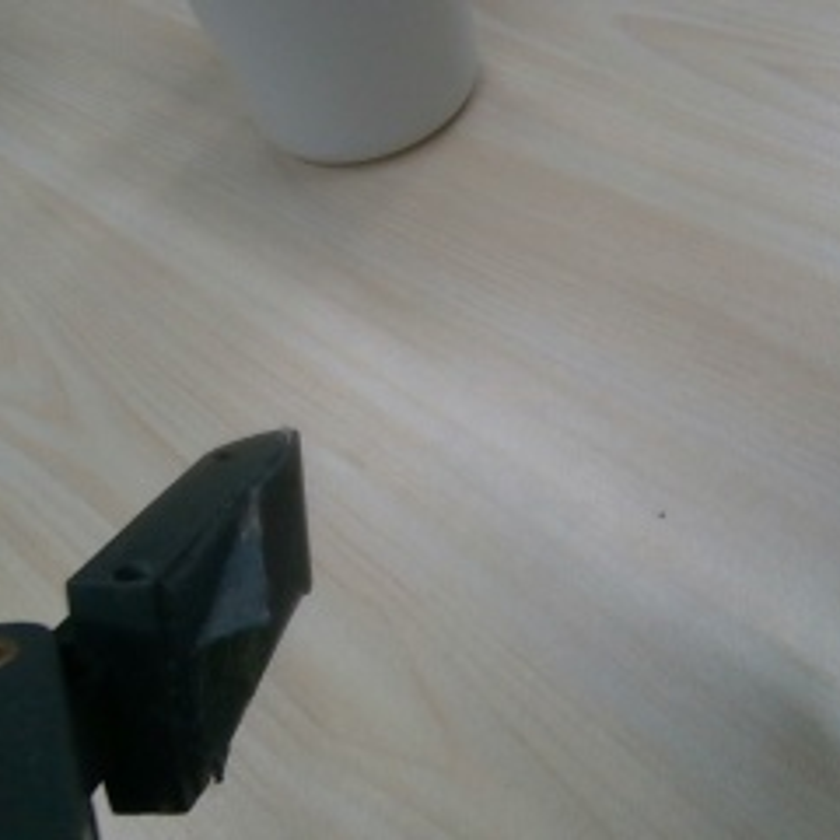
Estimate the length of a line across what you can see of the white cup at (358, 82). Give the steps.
Actual span ≈ 6.3 cm
Endpoints: (243, 82), (474, 82)
Apparent span = 474 - 243 = 231 px
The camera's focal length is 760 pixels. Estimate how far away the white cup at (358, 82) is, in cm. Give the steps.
Depth = focal length × actual span / apparent span = 760 × 6.3 / 231 = 20.7 cm
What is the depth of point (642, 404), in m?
0.161
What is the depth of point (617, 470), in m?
0.154
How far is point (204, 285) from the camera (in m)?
0.202
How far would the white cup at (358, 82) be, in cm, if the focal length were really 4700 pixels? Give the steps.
Depth = focal length × actual span / apparent span = 4700 × 6.3 / 231 = 128.2 cm
